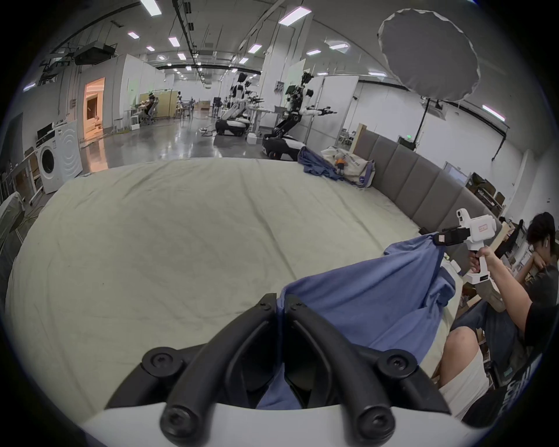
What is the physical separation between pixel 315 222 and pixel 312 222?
12 millimetres

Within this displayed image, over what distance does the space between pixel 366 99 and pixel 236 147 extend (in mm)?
8397

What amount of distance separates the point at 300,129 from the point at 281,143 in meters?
1.583

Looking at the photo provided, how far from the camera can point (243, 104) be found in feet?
10.466

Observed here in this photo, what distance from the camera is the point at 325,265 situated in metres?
0.384

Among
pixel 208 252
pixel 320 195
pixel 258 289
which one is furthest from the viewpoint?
pixel 320 195

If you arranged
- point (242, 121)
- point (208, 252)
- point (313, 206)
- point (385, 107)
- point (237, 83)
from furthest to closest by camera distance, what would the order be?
point (385, 107) > point (242, 121) > point (237, 83) > point (313, 206) > point (208, 252)

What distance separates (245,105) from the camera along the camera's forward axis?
10.594ft

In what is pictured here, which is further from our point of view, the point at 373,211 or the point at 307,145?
the point at 307,145

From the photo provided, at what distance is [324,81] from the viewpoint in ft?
8.076

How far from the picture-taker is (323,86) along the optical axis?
8.308 ft

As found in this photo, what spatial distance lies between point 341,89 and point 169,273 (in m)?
3.375

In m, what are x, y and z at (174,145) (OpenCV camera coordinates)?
(-2.060, -1.553, 2.577)

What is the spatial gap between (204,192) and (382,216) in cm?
75.7

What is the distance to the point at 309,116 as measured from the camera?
10.182 ft

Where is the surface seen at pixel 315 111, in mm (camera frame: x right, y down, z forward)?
(556, -1734, 2133)

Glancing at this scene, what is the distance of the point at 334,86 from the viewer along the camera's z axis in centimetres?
228.9

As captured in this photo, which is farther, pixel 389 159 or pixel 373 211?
pixel 389 159

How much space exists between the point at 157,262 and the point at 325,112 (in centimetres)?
282.0

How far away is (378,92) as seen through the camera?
563.3 cm

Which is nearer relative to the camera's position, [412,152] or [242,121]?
[412,152]

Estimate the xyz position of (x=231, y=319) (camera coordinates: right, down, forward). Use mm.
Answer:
(-81, 158, 239)

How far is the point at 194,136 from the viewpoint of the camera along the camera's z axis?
10.433 ft
